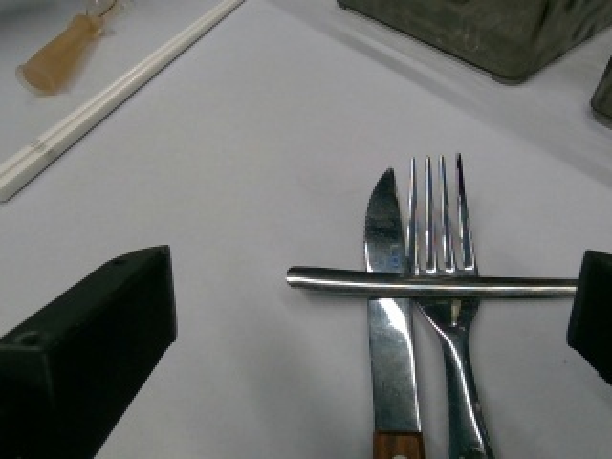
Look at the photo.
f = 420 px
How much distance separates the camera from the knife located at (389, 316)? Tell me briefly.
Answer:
The camera is 0.134 m from the knife located at (389, 316).
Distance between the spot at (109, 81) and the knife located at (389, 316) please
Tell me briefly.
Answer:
Approximately 0.231 m.
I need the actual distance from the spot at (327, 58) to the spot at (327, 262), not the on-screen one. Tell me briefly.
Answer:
0.142 m
